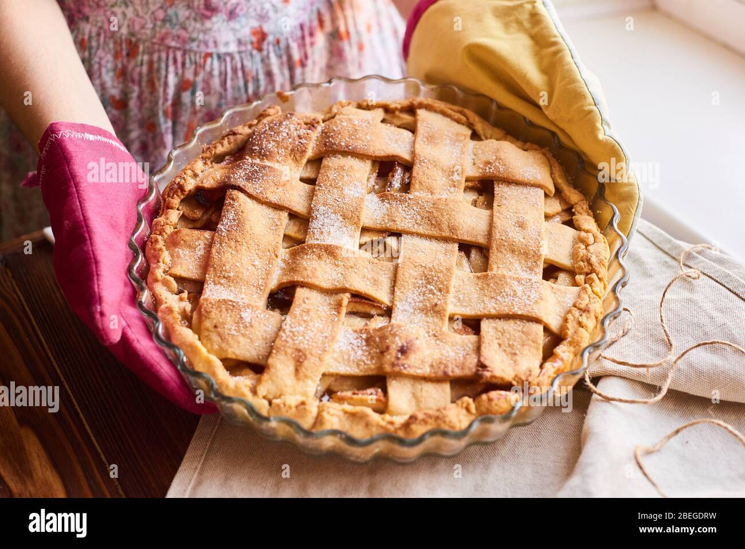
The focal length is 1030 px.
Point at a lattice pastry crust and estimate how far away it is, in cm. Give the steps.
Location: (377, 266)
Edges: (146, 255), (605, 273)
Apparent size = √((605 − 146)² + (273 − 255)²) = 459 px
Actual size ≈ 26.4 cm
Depth = focal length × actual size ÷ apparent size = 1030 × 26.4 ÷ 459 = 59.2 cm
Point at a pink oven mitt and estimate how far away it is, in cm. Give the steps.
Location: (101, 245)
Edges: (61, 122), (181, 407)
Apparent size = √((181 − 61)² + (407 − 122)²) = 309 px
Actual size ≈ 17.2 cm
Depth = focal length × actual size ÷ apparent size = 1030 × 17.2 ÷ 309 = 57.3 cm
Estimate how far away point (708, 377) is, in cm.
57.4
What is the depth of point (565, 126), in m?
0.640
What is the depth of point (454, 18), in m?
0.688
